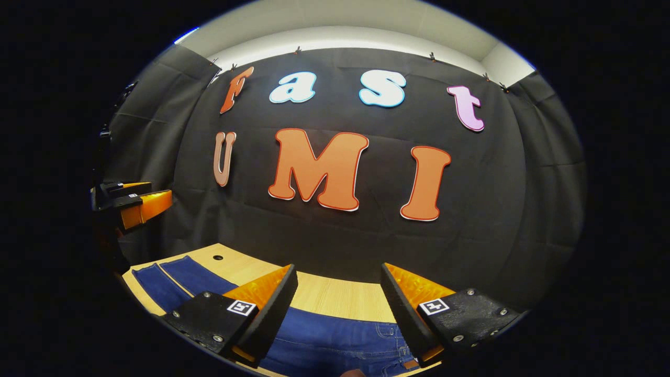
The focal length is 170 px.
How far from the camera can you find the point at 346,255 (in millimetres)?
617

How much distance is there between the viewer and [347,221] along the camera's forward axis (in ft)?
1.93

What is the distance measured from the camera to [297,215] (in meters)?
0.62

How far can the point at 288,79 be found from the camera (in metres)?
0.58

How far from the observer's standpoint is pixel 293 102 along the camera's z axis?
0.58m

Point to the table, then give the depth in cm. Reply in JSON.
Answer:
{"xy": [335, 296], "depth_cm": 52.5}

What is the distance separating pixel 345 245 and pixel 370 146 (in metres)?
0.42

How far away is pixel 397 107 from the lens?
20.55 inches

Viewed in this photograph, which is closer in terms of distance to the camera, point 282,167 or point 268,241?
point 282,167

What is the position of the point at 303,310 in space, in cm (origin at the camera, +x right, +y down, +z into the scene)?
(-10.7, 43.4, 40.9)

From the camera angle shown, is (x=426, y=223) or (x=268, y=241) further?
(x=268, y=241)

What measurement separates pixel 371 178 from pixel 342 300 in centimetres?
51.8

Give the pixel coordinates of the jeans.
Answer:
(335, 343)

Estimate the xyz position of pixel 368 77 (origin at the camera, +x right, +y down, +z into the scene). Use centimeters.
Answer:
(13.7, -55.3, 53.4)

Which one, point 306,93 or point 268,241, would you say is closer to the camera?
point 306,93

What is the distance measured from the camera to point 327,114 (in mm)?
563

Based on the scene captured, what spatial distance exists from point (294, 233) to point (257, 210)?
0.20m

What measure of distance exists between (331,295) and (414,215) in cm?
46.0

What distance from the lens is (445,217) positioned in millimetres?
526
